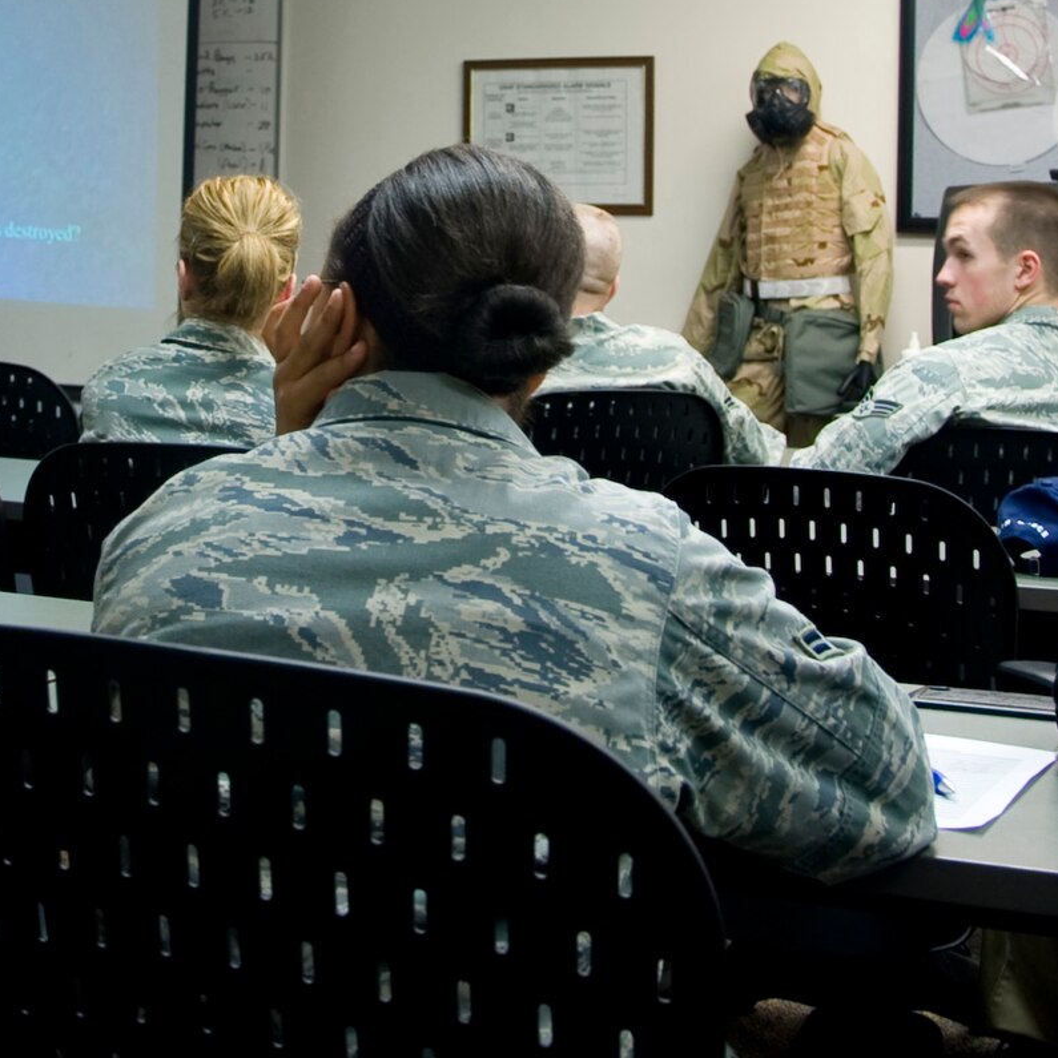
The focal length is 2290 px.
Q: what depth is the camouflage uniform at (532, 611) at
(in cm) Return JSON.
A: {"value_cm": 192.3}
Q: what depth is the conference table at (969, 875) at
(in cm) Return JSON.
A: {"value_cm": 198.6}
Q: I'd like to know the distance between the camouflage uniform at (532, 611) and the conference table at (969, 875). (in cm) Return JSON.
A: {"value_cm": 45.1}
